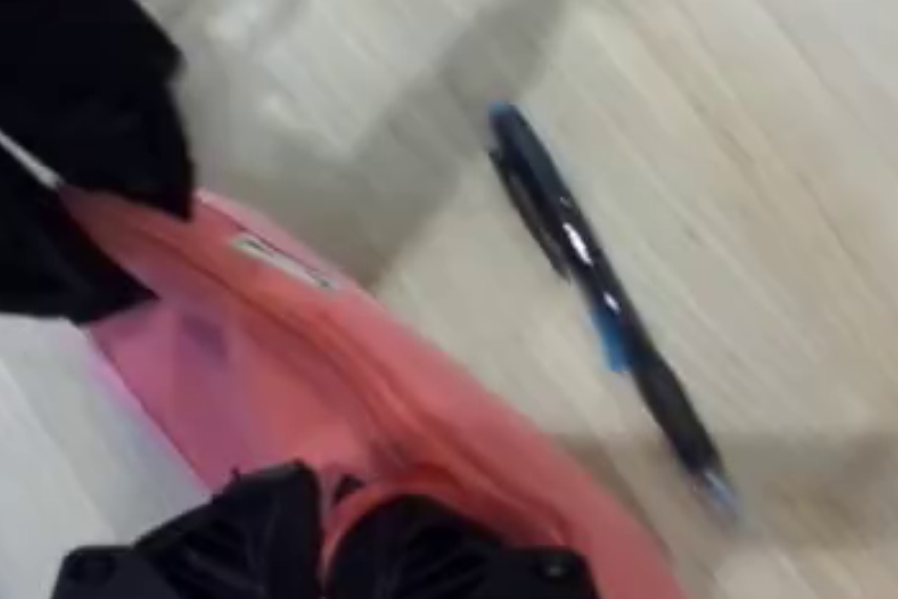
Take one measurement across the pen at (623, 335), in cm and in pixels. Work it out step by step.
Actual size ~ 14.6 cm
Opposite edges: (492, 112), (728, 514)
Size in the image = sqrt((728 - 492)**2 + (514 - 112)**2) = 466 px
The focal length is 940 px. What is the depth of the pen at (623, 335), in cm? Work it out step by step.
Distance = focal length * actual size / size in the image = 940 * 14.6 / 466 = 29.5 cm
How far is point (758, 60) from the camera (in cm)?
29.2
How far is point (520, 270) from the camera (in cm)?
30.5
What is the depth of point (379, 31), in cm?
31.5
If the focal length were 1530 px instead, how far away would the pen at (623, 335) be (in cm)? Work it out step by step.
Distance = focal length * actual size / size in the image = 1530 * 14.6 / 466 = 47.9 cm
